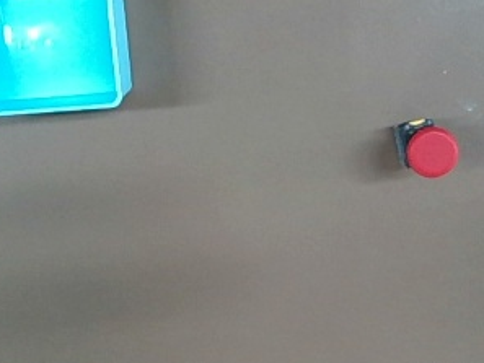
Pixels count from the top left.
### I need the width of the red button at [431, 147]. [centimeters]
4.0

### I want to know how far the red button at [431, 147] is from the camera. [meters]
0.479

